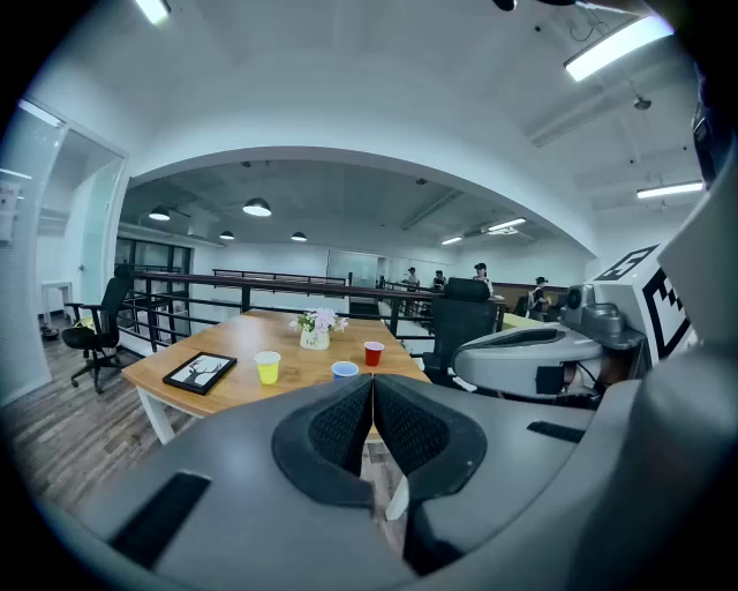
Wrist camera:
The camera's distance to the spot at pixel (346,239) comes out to 18.6 feet.
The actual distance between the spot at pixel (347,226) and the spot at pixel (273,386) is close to 19.0 feet.
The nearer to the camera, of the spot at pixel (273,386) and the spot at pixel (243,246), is the spot at pixel (273,386).
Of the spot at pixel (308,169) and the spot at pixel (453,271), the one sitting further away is the spot at pixel (453,271).
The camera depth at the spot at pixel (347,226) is 18.5 feet.
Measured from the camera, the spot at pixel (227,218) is 15.5 feet away.
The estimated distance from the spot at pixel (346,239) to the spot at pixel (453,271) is 13.5 feet.
